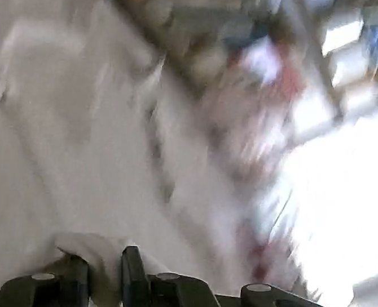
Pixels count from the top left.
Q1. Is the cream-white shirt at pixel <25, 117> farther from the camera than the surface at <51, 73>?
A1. No.

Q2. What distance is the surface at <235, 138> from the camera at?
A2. 0.959 m.

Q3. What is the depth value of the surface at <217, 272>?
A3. 0.641 m.

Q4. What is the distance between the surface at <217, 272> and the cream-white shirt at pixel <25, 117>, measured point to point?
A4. 0.416 m.

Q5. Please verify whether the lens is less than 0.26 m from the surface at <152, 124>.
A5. No.

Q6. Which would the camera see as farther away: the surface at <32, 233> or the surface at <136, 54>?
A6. The surface at <136, 54>.

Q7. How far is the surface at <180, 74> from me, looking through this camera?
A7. 0.932 m.

